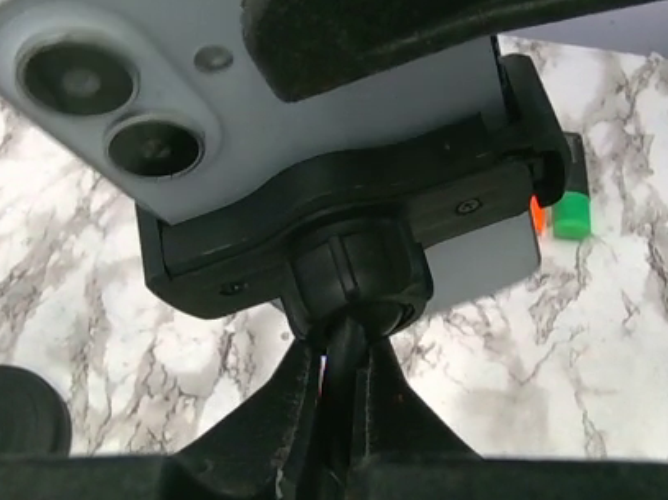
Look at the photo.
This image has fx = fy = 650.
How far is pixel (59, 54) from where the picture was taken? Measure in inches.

I'd estimate 3.4 inches.

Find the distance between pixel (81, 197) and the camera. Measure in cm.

Roughly 51.4 centimeters from the viewpoint.

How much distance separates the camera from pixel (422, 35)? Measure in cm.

That's 7.7 centimeters.

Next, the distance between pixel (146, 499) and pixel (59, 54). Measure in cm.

approx 7.0 centimeters

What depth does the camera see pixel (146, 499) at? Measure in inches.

About 1.4 inches.

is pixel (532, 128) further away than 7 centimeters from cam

yep

